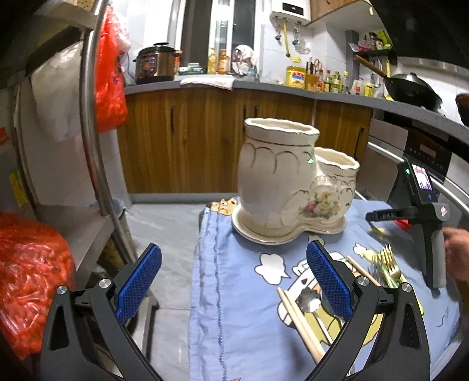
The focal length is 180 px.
If the cream ceramic two-pot utensil holder seen at (277, 166) were slid to the blue cartoon cloth seen at (241, 333), which way would it move in the image, down or up?
down
Is the cream ceramic two-pot utensil holder seen at (277, 166) narrower than 20 cm or not? Answer yes or no.
yes
